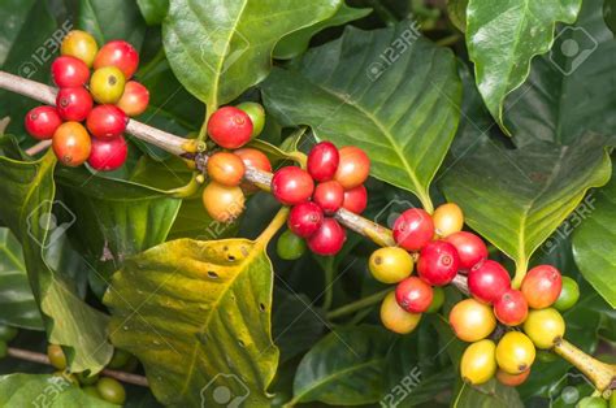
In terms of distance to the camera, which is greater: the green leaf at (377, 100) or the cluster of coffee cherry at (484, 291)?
green leaf
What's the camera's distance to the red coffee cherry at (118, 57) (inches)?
21.9
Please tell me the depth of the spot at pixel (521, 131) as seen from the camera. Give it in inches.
26.3
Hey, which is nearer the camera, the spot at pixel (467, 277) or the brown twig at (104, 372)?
spot at pixel (467, 277)
